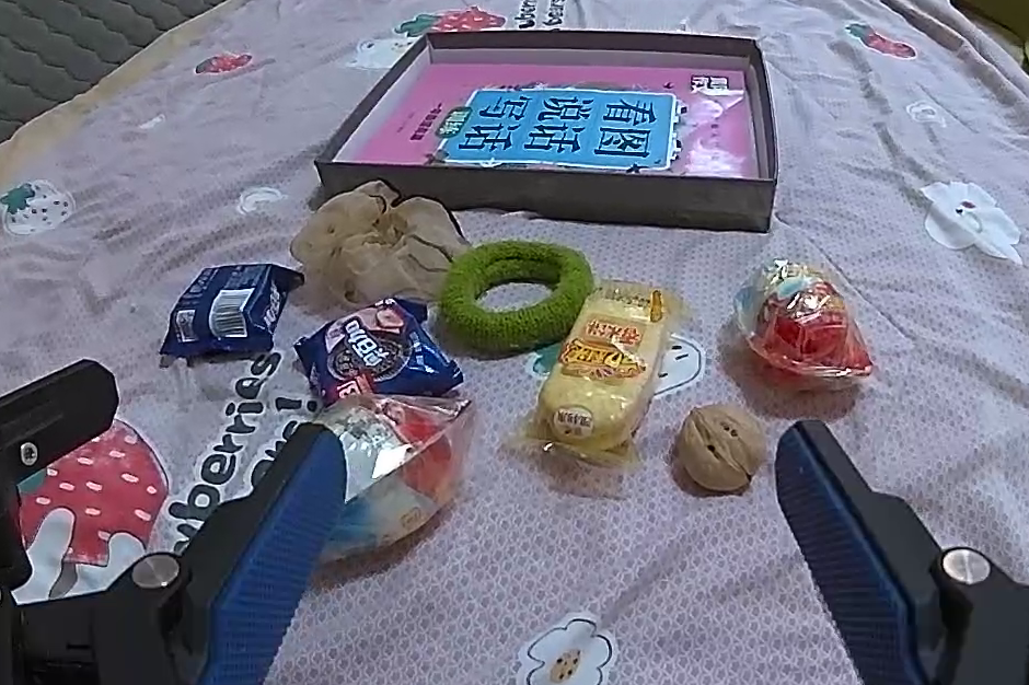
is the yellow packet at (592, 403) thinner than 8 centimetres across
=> yes
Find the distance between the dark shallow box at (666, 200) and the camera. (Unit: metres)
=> 0.40 metres
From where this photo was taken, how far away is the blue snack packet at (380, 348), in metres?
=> 0.29 metres
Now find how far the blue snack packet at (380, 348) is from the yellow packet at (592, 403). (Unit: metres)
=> 0.10 metres
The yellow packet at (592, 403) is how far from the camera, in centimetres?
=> 25 centimetres
